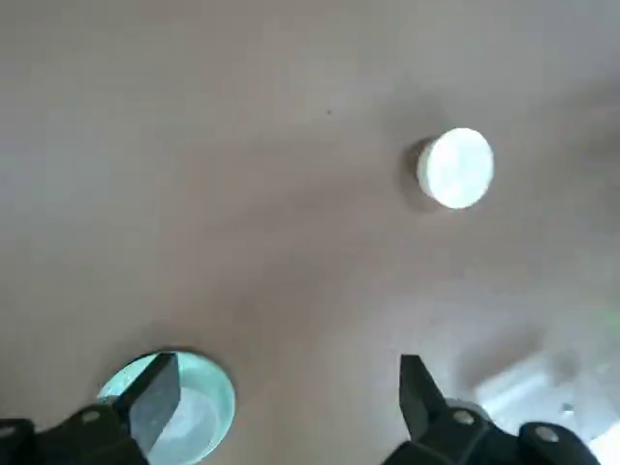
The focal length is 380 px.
Measure the straight-line distance from the grey-green plate at pixel (x=195, y=412) to the spot at (x=151, y=317). No need to be exact. 152 millimeters or so.
Which is further into the scene, the spot at (x=457, y=347) or the spot at (x=151, y=317)? The spot at (x=457, y=347) is farther.
For the spot at (x=521, y=112) and the spot at (x=166, y=49), how much farther from the camera is the first? No need to be exact. 189 millimeters, approximately.
